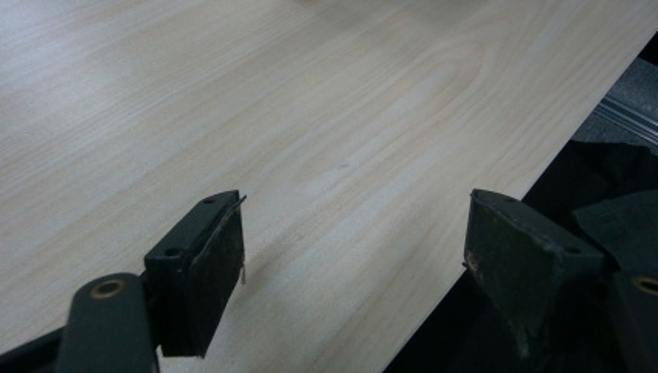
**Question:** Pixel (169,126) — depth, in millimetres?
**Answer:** approx. 146 mm

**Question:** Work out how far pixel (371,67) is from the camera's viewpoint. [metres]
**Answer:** approx. 0.169 m

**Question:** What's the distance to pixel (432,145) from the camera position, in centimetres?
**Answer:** approx. 14.7 cm

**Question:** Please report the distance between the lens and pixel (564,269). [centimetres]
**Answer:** approx. 6.2 cm

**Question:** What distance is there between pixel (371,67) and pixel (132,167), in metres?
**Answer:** approx. 0.118 m

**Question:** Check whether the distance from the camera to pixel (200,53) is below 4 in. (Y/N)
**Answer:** N

